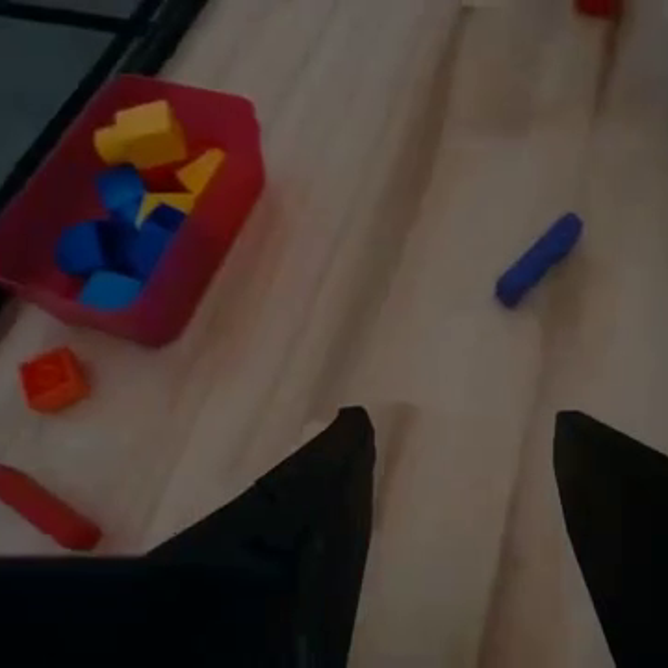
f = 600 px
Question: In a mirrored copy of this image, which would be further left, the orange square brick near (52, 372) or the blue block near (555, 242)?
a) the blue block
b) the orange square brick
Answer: a

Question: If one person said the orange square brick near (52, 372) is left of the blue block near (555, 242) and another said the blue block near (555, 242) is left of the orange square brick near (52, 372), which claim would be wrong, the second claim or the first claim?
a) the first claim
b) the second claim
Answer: b

